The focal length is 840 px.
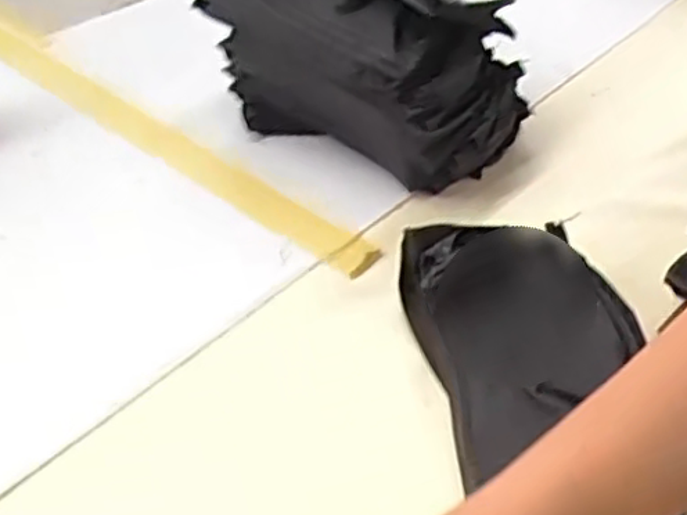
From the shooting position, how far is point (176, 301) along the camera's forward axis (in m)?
0.681

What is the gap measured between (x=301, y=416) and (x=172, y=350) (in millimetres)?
159

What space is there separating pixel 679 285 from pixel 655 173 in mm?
201

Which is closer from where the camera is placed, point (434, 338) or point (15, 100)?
point (434, 338)

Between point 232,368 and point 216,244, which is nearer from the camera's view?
point 232,368

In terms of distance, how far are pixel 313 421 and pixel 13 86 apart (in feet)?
1.532

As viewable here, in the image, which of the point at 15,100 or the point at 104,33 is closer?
the point at 15,100

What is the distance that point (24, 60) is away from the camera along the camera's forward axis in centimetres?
88.8

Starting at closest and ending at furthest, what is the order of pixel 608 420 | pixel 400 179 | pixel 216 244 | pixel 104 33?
pixel 608 420 < pixel 216 244 < pixel 400 179 < pixel 104 33

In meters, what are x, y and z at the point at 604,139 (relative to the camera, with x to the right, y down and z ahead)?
(0.260, -0.119, 0.819)

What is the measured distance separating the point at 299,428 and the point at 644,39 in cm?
64.4

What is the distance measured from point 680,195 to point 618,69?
0.223 meters

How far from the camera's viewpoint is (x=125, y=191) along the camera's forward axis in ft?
2.289

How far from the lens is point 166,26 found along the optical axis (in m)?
0.858

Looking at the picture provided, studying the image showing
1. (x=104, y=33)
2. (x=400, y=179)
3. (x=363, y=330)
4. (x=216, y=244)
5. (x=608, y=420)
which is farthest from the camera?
(x=104, y=33)

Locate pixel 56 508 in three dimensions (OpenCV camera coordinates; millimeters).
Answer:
(-167, 149, 520)

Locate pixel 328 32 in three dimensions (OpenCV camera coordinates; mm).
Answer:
(-10, -188, 724)

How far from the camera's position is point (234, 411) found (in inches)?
22.36

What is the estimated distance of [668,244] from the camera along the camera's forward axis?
2.166 feet

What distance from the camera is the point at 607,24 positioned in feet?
4.026

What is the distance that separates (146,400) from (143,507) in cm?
6.9

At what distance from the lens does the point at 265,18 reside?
0.732 meters

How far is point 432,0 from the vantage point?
714mm
